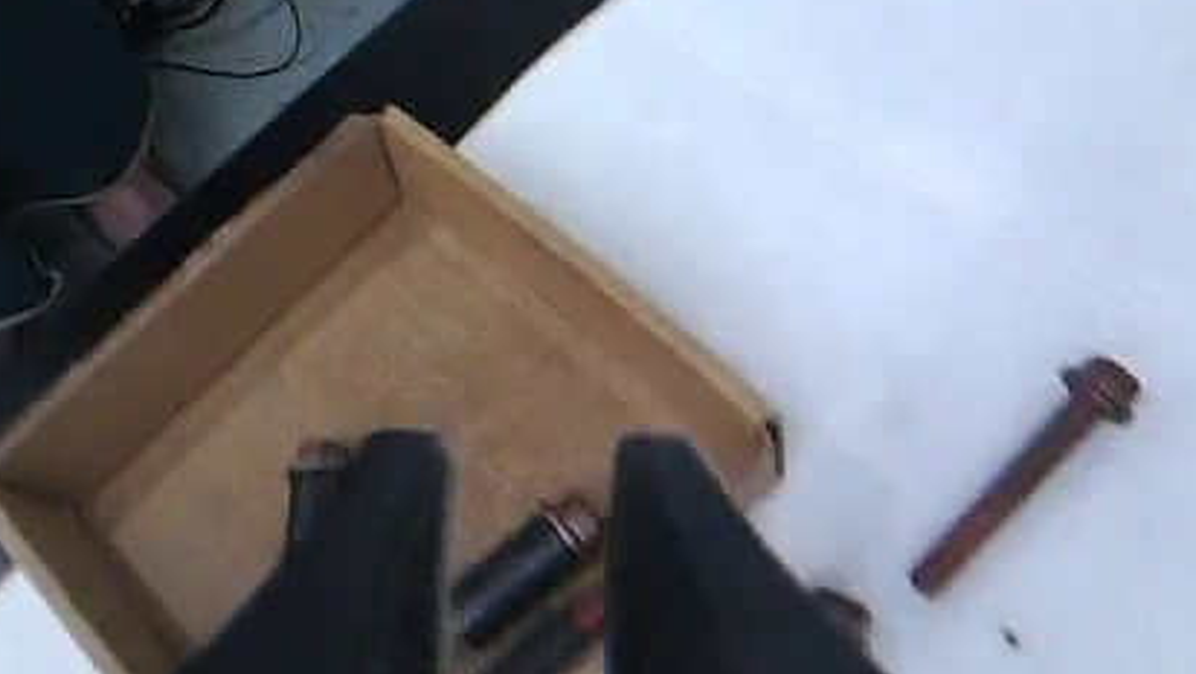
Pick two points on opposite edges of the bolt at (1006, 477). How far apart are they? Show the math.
Real size ≈ 7.0 cm
Endpoints: (913, 564), (1124, 369)
Size in pixels = √((1124 - 913)² + (564 - 369)²) = 287 px
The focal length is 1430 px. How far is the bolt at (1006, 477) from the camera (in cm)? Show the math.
Distance from the camera = focal length · real size / size in pixels = 1430 · 7.0 / 287 = 34.9 cm
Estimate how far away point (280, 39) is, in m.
1.47
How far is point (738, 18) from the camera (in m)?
0.45
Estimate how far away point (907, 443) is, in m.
0.37
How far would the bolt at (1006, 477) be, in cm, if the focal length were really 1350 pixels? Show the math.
Distance from the camera = focal length · real size / size in pixels = 1350 · 7.0 / 287 = 32.9 cm
